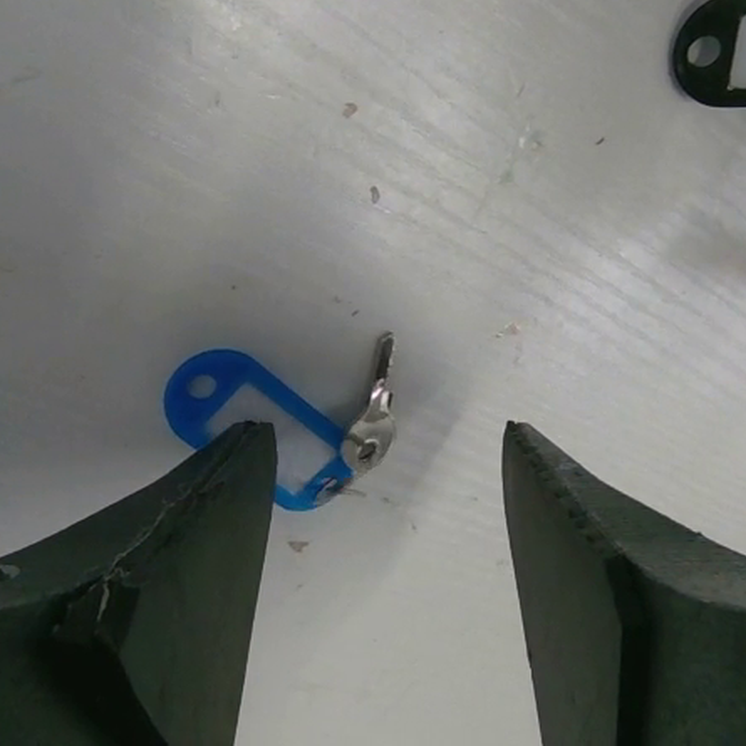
If the photo were cut along a vertical line running between the small silver key at <371, 431> and the blue tag at <218, 373>, which piece would hold the blue tag at <218, 373>, the left or right one?
a: left
b: right
Answer: a: left
If this photo were flipped left-to-right, would the small silver key at <371, 431> be to the right or left of the blue tag at <218, 373>?
a: right
b: left
Answer: b: left
